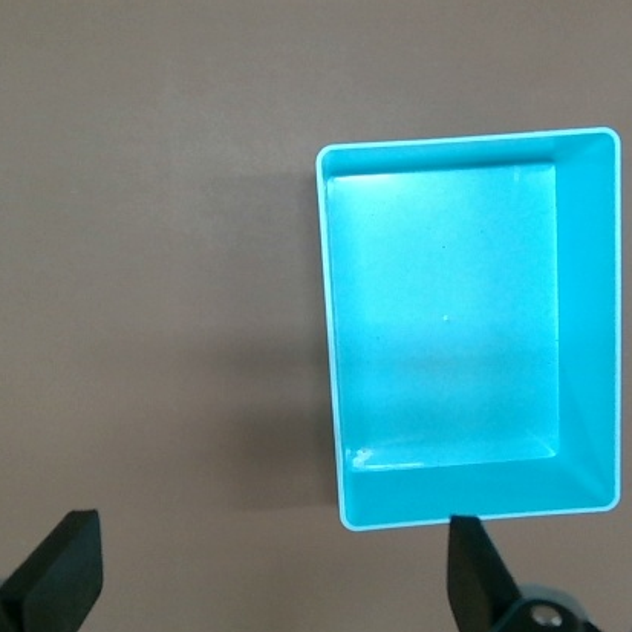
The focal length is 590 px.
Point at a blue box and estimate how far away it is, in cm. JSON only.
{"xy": [473, 247], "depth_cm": 57.2}
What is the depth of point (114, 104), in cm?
55.2
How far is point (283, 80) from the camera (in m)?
0.551
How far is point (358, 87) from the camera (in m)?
0.553
